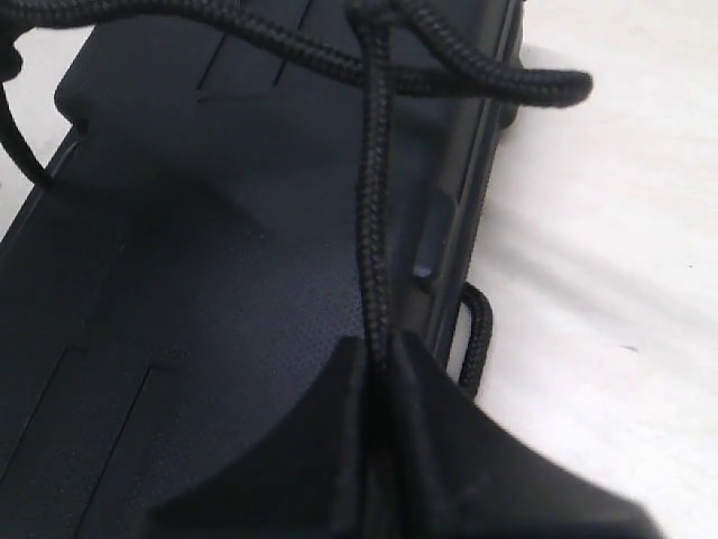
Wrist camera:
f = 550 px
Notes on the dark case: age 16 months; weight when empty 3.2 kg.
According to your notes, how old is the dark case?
16 months.

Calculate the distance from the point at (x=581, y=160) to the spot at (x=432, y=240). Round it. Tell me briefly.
Looks like 9 cm.

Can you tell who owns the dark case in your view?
No, I can't tell from the photo.

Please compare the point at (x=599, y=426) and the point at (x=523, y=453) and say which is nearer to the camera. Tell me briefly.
The nearer one is the point at (x=523, y=453).

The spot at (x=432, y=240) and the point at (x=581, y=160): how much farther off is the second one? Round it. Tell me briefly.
Roughly 5 cm farther from the camera.

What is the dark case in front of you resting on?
The dark case is resting on a pale, whitish surface.

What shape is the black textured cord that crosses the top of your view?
It is long, thin and rounded, with a gentle curve.

